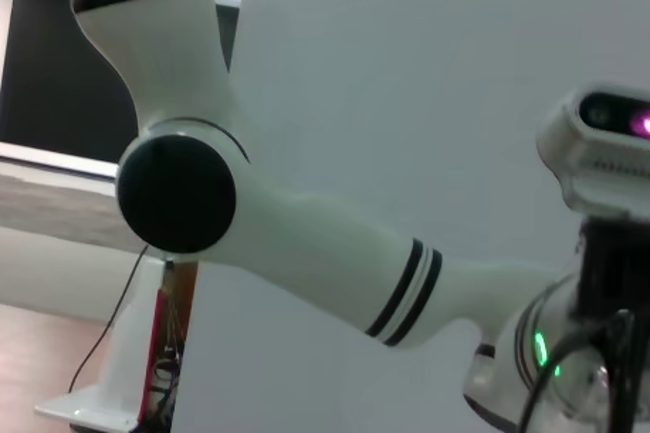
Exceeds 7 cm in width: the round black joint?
Nope.
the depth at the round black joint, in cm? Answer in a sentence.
Measured from the camera, the round black joint is 38.3 cm away.
